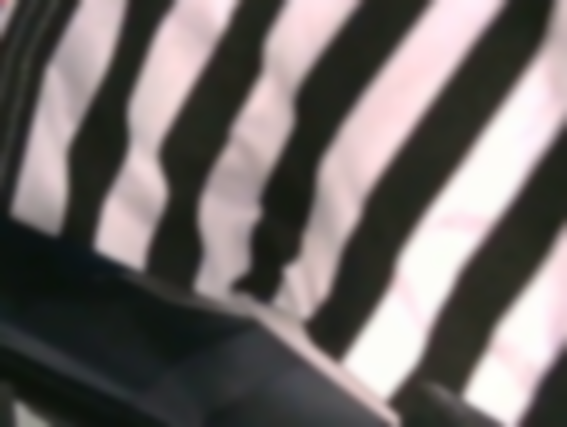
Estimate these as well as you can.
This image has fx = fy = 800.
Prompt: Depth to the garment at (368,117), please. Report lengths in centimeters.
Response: 26.5 cm

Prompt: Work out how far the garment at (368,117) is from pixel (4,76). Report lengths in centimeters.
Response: 12.3 cm

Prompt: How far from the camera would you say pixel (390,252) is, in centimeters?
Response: 25.8 cm

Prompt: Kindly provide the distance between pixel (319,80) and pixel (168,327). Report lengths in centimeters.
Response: 10.6 cm

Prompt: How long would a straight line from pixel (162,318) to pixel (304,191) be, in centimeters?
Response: 8.1 cm

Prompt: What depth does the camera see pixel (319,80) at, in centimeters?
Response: 26.8 cm

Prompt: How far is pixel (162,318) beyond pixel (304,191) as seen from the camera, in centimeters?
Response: 4.0 cm

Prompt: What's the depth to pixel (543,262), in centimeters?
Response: 25.1 cm

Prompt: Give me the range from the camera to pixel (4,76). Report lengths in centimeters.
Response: 27.3 cm

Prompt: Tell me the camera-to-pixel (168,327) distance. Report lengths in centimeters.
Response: 29.9 cm

